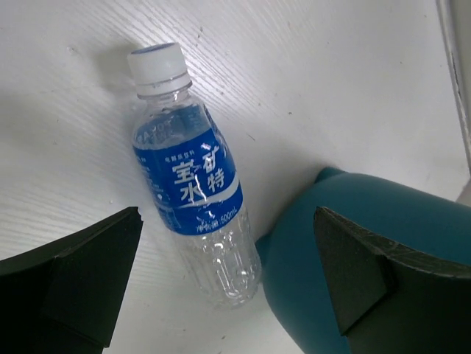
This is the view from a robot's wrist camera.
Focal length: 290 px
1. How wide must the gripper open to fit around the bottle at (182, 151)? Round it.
5 cm
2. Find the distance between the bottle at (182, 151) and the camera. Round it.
16 cm
